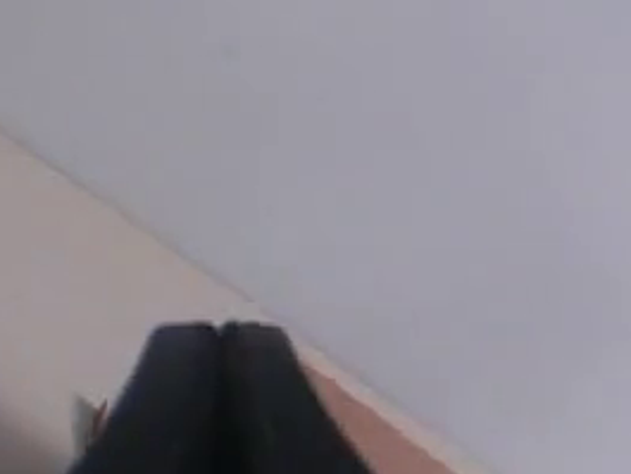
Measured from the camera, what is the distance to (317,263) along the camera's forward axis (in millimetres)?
759

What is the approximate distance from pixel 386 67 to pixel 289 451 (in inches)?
24.14

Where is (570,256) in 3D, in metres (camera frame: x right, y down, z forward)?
(0.162, 0.011, 0.775)

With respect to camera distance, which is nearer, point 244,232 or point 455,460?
point 244,232

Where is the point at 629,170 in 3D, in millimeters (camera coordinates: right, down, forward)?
(193, -42, 745)

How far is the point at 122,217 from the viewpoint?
72.6cm

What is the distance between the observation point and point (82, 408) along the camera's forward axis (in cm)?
54.6

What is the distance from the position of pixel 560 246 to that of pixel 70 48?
336 millimetres

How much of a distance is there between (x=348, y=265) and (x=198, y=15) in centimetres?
19.7

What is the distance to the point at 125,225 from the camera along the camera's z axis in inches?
28.42

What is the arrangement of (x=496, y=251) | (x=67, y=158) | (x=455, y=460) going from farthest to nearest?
(x=455, y=460) → (x=496, y=251) → (x=67, y=158)

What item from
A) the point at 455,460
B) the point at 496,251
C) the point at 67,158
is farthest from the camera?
the point at 455,460

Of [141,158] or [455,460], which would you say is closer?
[141,158]

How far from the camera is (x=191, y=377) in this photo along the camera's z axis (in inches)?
4.06

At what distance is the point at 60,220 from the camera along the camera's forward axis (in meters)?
0.663

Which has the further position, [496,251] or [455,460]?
[455,460]

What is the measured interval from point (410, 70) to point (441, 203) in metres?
0.095

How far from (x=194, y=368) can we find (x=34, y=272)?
1.688ft

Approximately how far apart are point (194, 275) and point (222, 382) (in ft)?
2.119

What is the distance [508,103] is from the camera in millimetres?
713

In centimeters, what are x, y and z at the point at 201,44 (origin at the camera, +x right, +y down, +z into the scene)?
(-6.6, -11.2, 67.1)

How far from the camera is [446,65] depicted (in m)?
0.696

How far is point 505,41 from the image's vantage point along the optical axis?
691 mm
